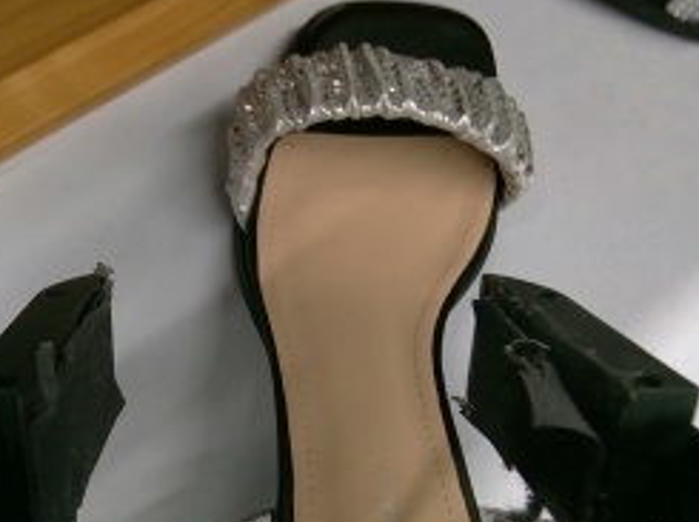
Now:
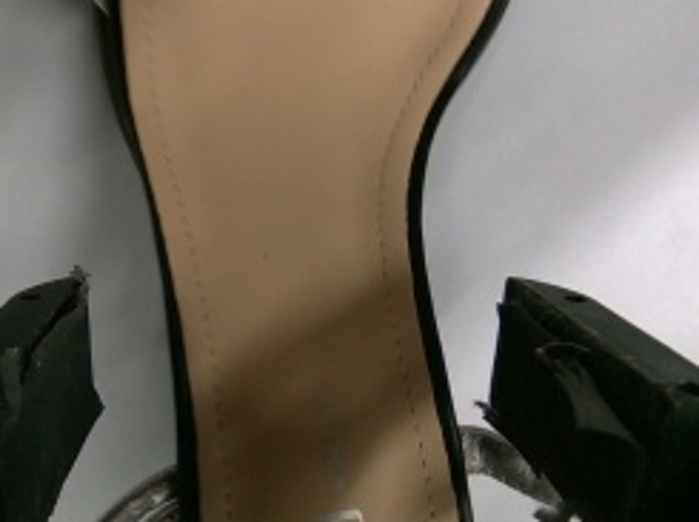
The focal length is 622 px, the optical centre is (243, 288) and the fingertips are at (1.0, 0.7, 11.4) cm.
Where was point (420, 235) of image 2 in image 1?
[448, 375]
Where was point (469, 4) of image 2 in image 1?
[468, 238]
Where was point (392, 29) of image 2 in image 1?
[422, 252]
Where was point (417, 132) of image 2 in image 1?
[438, 310]
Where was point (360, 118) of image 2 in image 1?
[404, 300]
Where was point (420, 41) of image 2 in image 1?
[438, 257]
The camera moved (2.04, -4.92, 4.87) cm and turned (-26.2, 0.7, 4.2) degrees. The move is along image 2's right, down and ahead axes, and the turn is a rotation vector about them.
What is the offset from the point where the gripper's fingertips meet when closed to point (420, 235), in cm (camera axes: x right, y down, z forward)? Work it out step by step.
Match in image 1: (448, 375)
Lens distortion: small
Without the rotation = (448, 375) rotated by (26.2, -0.7, -4.2) degrees = (444, 67)
Shift in y = 67 - 235 = -168 px
Pixels from centre = 67 - 288 = -221 px
Depth = (focal length * move down - pixels from centre * move ahead) / shift = (622 * (-4.92) - (-221) * 4.87) / (-168) = (-3060.24 - (-1076.27)) / (-168) = -1983.97 / (-168) = 11.8 cm
Right of the camera = (x - centre x) * depth / focal length = (420 - 243) * 11.8 / 622 = 3.4 cm
Down from the camera = (y - centre y) * depth / focal length = (235 - 288) * 11.8 / 622 = -1.0 cm
Offset = (right, down, depth) - fingertips = (3.4, -1.0, 11.8) - (1.0, 0.7, 11.4) = (2.4, -1.7, 0.4) cm
Would closing now pinch that exact spot? maybe
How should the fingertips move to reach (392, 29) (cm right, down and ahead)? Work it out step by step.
Match in image 1: (422, 252)
Lens distortion: small
Without the rotation = (422, 252) rotated by (26.2, -0.7, -4.2) degrees = (425, -79)
Shift in y = -79 - 29 = -108 px
Pixels from centre = -79 - 288 = -367 px
Depth = (focal length * move down - pixels from centre * move ahead) / shift = (622 * (-4.92) - (-367) * 4.87) / (-108) = (-3060.24 - (-1787.29)) / (-108) = -1272.95 / (-108) = 11.8 cm
Right of the camera = (x - centre x) * depth / focal length = (392 - 243) * 11.8 / 622 = 2.8 cm
Down from the camera = (y - centre y) * depth / focal length = (29 - 288) * 11.8 / 622 = -4.9 cm
Offset = (right, down, depth) - fingertips = (2.8, -4.9, 11.8) - (1.0, 0.7, 11.4) = (1.8, -5.6, 0.4) cm
Would closing now pinch that exact spot? no
